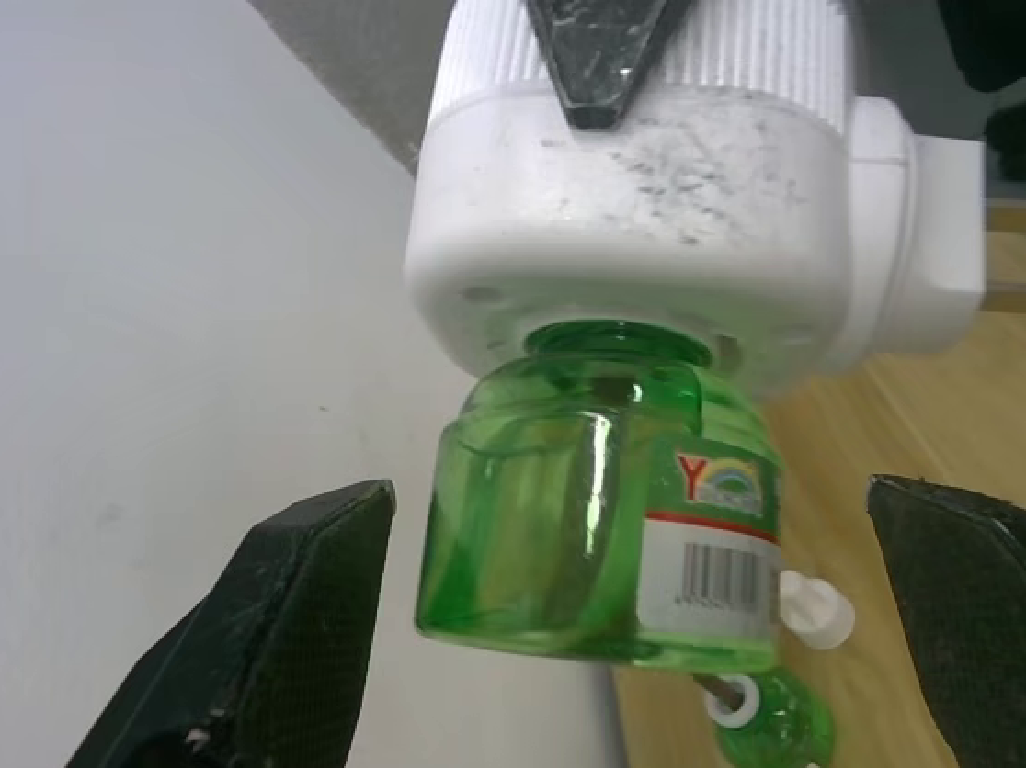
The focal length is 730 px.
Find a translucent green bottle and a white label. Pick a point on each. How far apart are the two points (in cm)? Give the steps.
Translucent green bottle: at (605, 515), depth: about 8.0 cm
White label: at (708, 579), depth: about 8.0 cm
Gap in the image plane: about 1.3 cm
Depth gap = 8.0 - 8.0 = 0.0 cm
Straight-line distance = sqrt(gap in the image plane^2 + depth gap^2) = sqrt(1.3^2 + 0.0^2) = 1.3 cm
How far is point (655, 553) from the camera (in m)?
0.079
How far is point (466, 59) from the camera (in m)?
0.081
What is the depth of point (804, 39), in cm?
7.7
